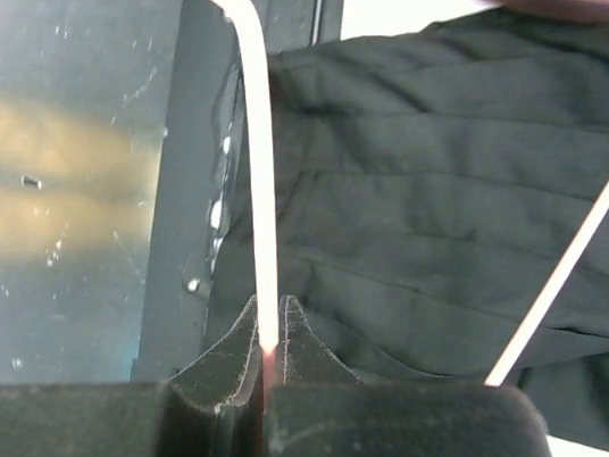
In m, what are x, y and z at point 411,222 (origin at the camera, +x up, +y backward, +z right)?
(0.004, -0.313, 0.075)

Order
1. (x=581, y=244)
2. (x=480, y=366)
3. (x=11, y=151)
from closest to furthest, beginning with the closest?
(x=480, y=366) < (x=581, y=244) < (x=11, y=151)

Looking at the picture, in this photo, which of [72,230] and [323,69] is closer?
[323,69]

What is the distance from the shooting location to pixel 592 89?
0.30 metres

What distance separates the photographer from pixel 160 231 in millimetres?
389

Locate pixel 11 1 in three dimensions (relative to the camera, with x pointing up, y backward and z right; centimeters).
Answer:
(22.9, -44.8, -29.6)

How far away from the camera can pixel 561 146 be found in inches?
12.03

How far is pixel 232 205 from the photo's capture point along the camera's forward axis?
380 millimetres

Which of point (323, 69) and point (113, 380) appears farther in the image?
point (113, 380)

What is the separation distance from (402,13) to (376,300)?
0.24 m

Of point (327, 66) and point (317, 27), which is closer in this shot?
point (327, 66)

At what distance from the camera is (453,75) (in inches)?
12.76

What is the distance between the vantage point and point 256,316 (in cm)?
11.9

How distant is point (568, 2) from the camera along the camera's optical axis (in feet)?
0.85

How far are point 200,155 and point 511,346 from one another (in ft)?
0.93

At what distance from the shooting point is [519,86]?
316 millimetres

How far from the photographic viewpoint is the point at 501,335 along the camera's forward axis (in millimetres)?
265

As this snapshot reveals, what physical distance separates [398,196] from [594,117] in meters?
0.14

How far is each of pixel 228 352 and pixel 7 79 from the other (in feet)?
1.57

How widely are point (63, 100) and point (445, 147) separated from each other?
35.4cm

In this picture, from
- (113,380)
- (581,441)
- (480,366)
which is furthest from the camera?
(113,380)

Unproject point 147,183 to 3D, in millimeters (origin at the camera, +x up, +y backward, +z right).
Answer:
(40, -397, -141)

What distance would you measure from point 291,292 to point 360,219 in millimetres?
73
